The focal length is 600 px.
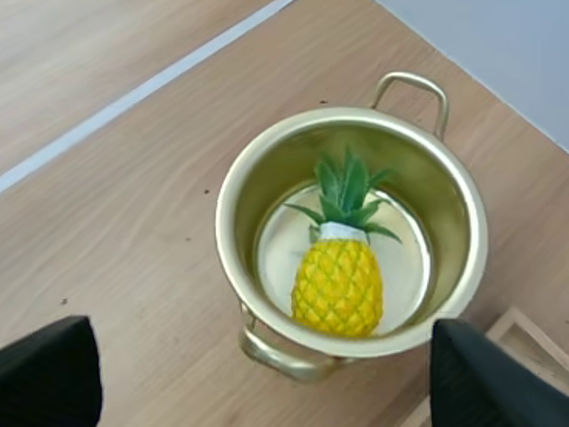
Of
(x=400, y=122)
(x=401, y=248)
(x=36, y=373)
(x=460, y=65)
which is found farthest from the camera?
(x=460, y=65)

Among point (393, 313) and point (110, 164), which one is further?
point (110, 164)

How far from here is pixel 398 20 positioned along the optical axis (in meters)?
0.525

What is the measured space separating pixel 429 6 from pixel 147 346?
1.132 ft

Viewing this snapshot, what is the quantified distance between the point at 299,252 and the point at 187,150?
0.122 metres

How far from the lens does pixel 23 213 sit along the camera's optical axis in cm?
44.0

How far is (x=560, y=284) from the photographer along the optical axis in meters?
0.418

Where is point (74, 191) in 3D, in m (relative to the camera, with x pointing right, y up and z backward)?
(-0.152, 0.016, -0.448)

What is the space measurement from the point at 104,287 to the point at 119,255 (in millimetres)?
24

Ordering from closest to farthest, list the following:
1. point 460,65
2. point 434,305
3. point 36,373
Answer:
point 36,373, point 434,305, point 460,65

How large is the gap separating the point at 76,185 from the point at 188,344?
148 mm

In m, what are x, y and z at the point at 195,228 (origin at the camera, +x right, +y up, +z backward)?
(-0.063, -0.010, -0.436)

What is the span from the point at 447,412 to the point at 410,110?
406 millimetres

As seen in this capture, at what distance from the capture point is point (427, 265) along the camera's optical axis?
413 millimetres

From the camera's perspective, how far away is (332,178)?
39.8 centimetres

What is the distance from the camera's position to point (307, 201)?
432 millimetres

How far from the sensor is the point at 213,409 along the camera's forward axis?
38.2 centimetres

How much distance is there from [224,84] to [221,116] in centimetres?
3.2

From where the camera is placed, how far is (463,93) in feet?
1.612

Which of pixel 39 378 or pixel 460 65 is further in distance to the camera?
pixel 460 65

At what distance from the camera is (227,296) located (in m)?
0.414

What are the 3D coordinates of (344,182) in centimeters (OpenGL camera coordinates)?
(4.0, 2.1, -39.5)

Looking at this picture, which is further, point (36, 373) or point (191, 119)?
point (191, 119)
